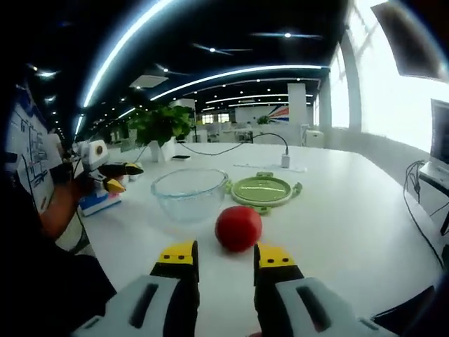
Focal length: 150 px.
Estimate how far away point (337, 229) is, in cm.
20.2
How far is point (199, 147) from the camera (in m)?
1.12
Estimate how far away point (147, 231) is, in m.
0.23
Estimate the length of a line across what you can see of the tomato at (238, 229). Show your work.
True size: about 6.4 cm
Edges: (215, 229), (262, 229)
Size in pixels = 262 - 215 = 47 px
